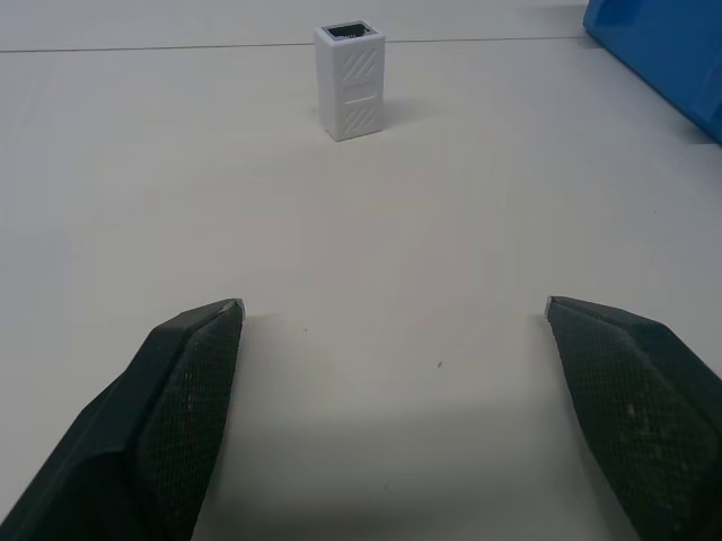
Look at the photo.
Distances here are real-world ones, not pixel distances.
Q1. how far is it pixel 439,454 to pixel 566,510
Answer in a sentence.
A1. Between pixel 439,454 and pixel 566,510, the distance is 2.5 cm.

Q2. Guess how far pixel 483,424 is from the lens. Answer in a sentence.
A2. Pixel 483,424 lies at roughly 9.1 cm from the camera.

Q3. i need the depth for pixel 402,424
Answer in a sentence.
A3. In camera coordinates, pixel 402,424 has a depth of 9.1 cm.

Q4. What distance separates pixel 439,454 from the camera? Answer in a sentence.
A4. Pixel 439,454 is at a depth of 8.7 cm.

Q5. From pixel 483,424, how far is pixel 500,411? Answer in a sentence.
A5. In the real scene, pixel 483,424 and pixel 500,411 are separated by 0.5 cm, point to point.

Q6. How far does the camera sit from pixel 437,476? Answer in a sentence.
A6. Pixel 437,476 lies at roughly 8.4 cm from the camera.

Q7. Pixel 566,510 is less than 4 cm from camera, true?
A7. No.

